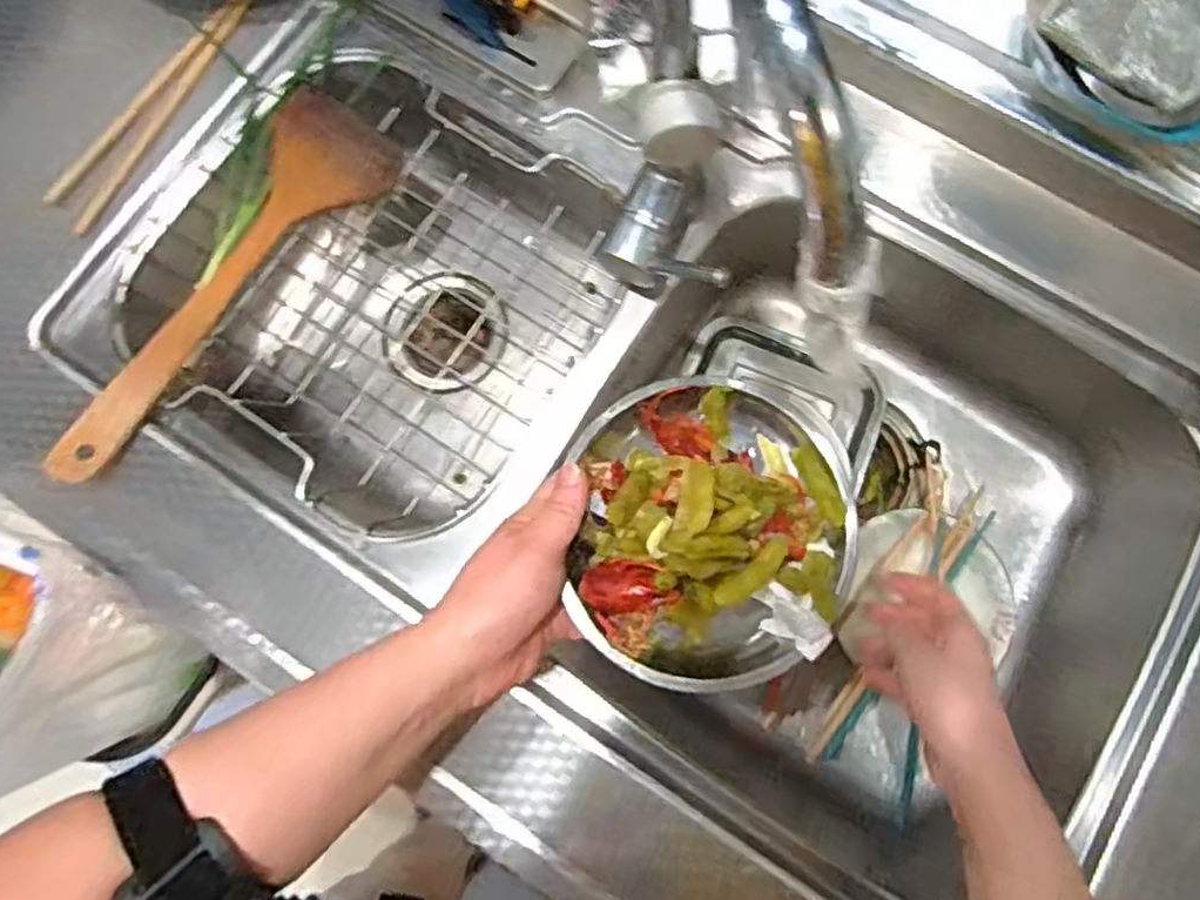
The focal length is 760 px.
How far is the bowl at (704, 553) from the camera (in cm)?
42.4
